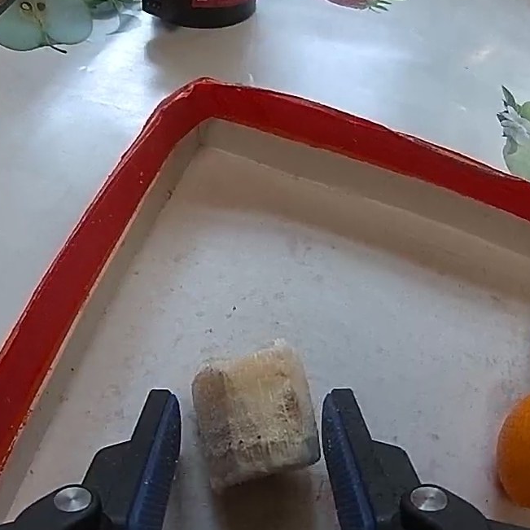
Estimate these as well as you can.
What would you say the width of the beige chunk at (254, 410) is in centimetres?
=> About 2.6 cm
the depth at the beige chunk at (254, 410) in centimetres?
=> About 10.6 cm
